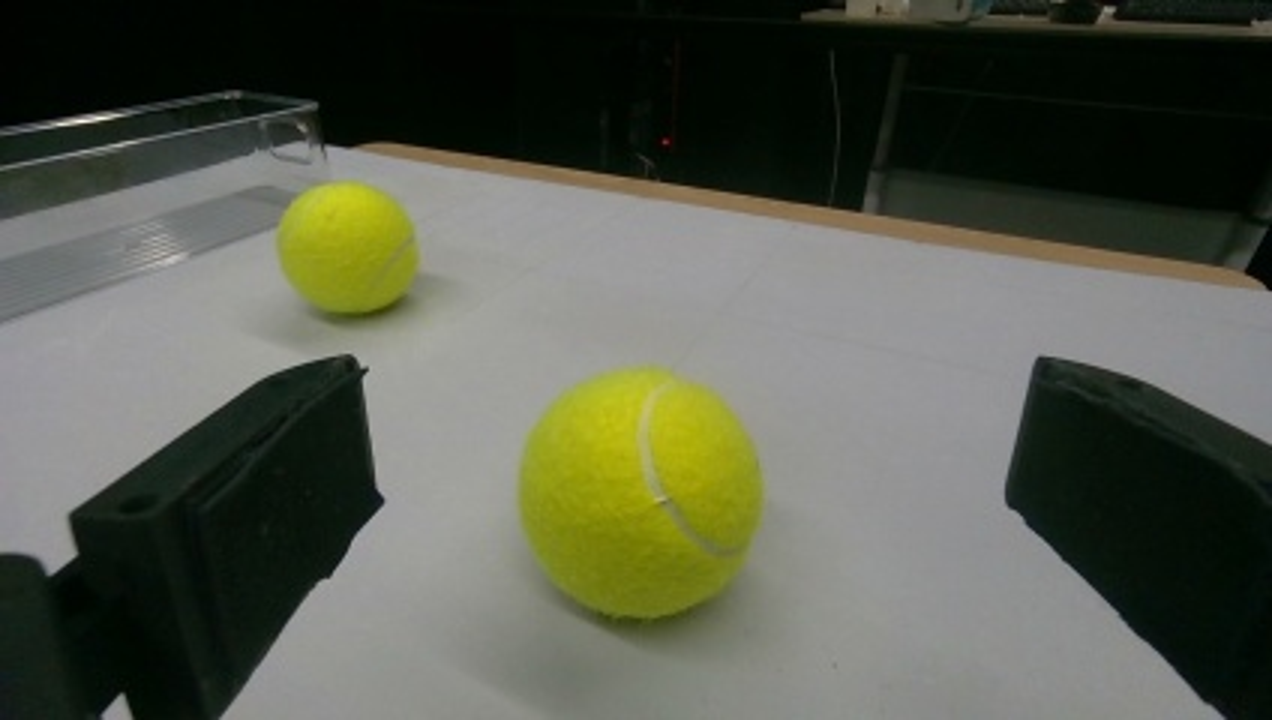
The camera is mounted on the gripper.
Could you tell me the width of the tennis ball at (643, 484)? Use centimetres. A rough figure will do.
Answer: 6
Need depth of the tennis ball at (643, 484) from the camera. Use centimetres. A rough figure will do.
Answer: 15
